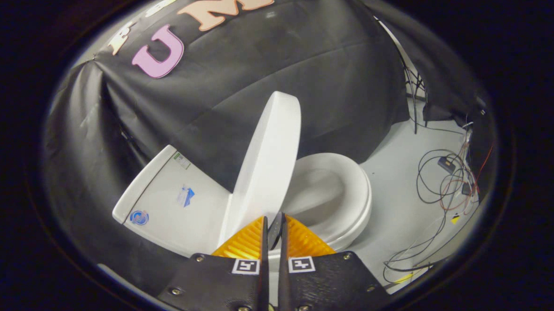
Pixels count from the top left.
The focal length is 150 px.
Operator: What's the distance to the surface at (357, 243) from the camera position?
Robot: 479mm.
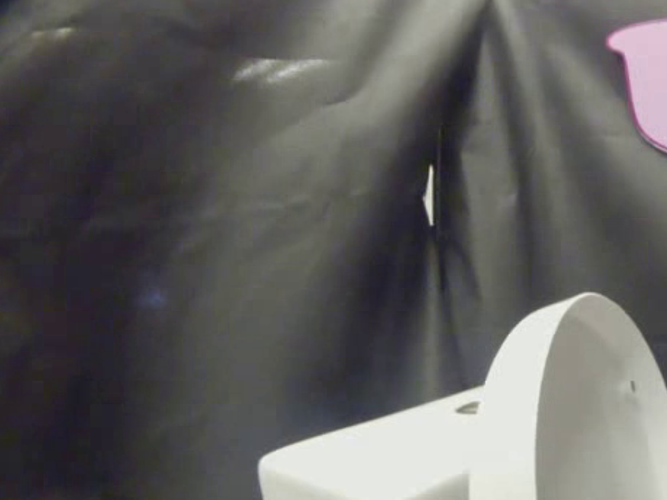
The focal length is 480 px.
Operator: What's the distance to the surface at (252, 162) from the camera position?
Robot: 682mm.
